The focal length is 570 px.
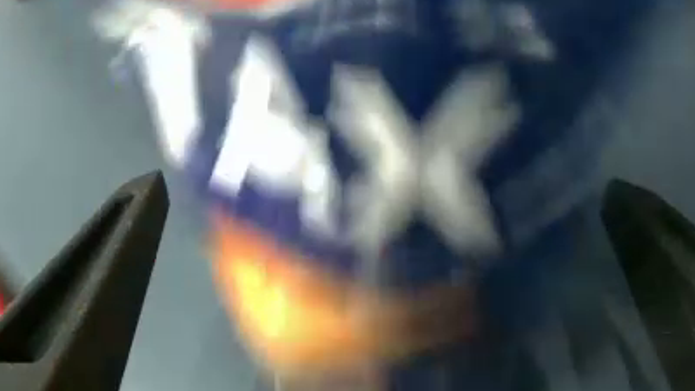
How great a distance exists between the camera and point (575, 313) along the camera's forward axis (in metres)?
0.181

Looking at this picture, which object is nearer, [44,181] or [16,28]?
[44,181]

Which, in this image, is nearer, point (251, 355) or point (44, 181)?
point (251, 355)

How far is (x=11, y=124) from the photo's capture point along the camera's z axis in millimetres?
274

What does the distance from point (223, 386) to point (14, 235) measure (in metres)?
0.115

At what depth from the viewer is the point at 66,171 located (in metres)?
0.248

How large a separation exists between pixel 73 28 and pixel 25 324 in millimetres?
282

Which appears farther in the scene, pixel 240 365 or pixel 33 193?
pixel 33 193

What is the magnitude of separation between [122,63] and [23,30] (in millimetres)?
77

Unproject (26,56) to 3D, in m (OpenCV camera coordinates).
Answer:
(-0.172, -0.075, 0.309)

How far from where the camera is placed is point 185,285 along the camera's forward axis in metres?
0.203

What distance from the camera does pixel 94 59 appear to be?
0.300 meters

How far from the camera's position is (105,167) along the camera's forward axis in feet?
0.813

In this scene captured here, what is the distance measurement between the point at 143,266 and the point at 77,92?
211mm

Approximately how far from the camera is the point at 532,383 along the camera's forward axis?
17.0 cm

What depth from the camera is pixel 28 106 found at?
0.921 ft

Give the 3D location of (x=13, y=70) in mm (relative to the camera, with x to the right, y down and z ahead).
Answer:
(-176, -66, 302)
